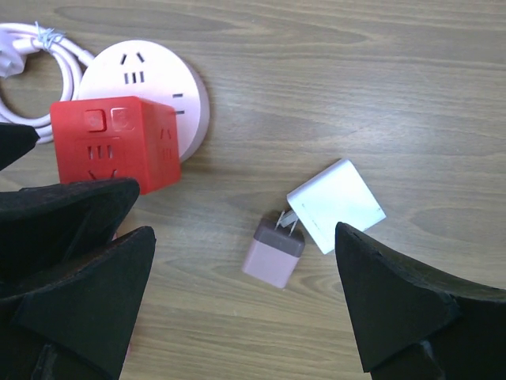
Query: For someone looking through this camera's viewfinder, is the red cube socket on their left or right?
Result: left
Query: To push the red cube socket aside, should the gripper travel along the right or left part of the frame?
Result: left
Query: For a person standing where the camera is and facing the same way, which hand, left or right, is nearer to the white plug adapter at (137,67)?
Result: left
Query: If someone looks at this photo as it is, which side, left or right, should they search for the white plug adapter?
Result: left
